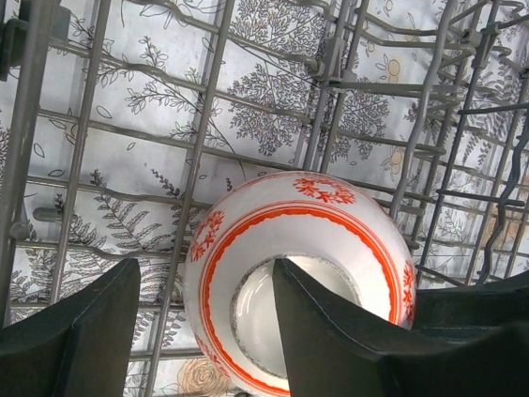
nearest to tool tip (the dish rack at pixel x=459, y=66 vs the red-and-white patterned ceramic bowl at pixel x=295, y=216) ... red-and-white patterned ceramic bowl
